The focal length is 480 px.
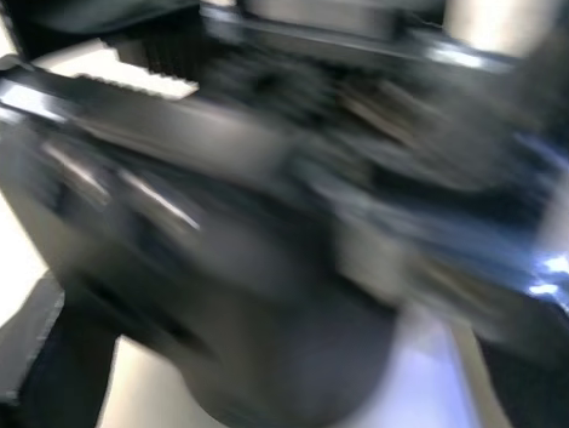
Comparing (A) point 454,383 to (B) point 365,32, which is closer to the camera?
(B) point 365,32

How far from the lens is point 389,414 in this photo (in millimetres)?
90

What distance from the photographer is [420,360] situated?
0.097m

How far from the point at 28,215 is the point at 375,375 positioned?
0.064m

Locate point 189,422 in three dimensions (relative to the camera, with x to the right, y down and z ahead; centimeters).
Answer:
(-1.8, 4.0, 8.9)

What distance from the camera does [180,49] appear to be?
0.083 metres

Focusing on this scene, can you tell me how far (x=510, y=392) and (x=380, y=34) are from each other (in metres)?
0.061

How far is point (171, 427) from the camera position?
0.290 feet

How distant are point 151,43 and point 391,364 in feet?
0.250

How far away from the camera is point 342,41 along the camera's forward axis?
0.229ft

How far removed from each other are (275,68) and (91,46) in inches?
1.21

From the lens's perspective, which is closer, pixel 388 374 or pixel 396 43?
pixel 396 43

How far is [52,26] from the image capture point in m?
0.072

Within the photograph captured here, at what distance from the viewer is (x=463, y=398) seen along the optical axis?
0.091 metres

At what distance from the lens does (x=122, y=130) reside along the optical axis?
0.055 metres

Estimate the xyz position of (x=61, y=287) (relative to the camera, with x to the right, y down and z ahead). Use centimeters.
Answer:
(-3.3, 1.1, 6.8)

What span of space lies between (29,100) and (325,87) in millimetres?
40

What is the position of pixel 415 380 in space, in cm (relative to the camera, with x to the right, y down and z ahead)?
(2.6, 3.3, 9.5)

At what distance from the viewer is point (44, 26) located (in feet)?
0.236

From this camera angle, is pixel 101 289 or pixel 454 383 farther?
pixel 454 383

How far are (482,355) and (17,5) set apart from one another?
0.323 feet
